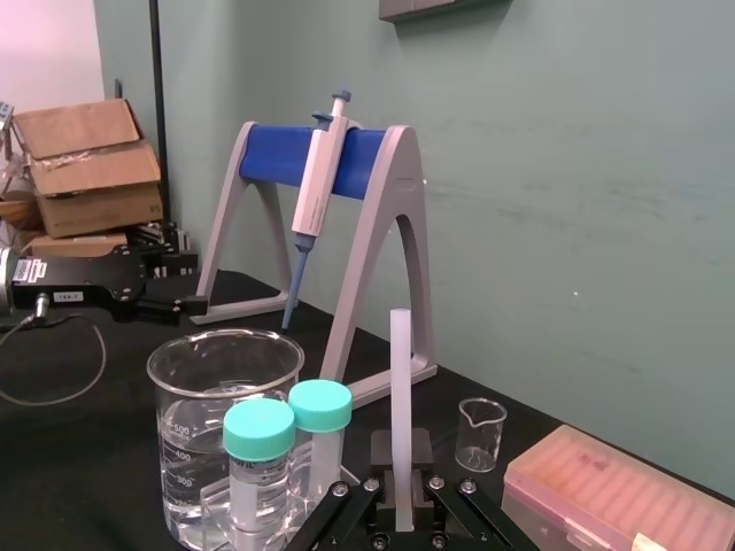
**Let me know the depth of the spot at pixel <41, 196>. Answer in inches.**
61.3

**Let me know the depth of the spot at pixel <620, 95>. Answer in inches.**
23.6

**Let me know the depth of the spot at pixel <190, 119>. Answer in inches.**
60.4

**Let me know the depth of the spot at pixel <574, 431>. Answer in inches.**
13.6

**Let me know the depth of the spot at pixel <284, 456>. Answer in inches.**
8.4

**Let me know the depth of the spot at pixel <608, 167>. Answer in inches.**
24.6

